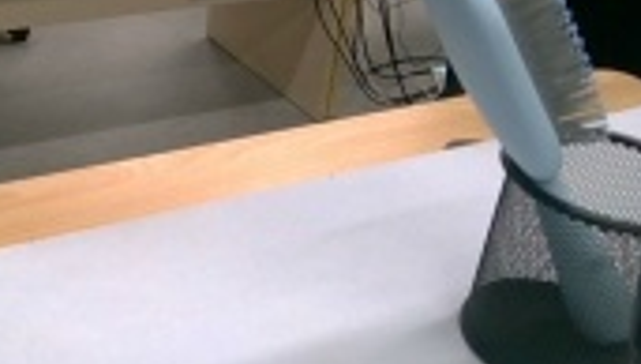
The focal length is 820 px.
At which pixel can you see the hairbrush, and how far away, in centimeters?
[515,61], 30.9 centimeters

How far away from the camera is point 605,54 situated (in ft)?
5.688

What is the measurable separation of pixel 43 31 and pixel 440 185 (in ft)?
6.351

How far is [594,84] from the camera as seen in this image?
331 millimetres

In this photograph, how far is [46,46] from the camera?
2.148m

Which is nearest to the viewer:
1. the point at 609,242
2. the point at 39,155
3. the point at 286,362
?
the point at 609,242

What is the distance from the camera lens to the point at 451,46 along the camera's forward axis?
12.69 inches

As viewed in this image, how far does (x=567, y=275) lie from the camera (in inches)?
14.62

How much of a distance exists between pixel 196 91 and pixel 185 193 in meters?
1.523

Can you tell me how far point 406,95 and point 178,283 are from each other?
1628 millimetres

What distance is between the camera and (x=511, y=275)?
39.1cm

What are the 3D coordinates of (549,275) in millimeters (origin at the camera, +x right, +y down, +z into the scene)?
(96, 40, 377)

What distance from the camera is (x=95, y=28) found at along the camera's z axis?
7.516ft

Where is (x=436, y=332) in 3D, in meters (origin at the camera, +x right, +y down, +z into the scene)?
(0.055, 0.074, 0.427)

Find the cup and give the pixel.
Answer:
(571, 268)

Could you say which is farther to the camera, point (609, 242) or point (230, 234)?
point (230, 234)

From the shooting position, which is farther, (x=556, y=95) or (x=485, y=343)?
(x=485, y=343)

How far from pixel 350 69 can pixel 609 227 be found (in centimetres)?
160.0

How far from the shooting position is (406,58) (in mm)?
1972
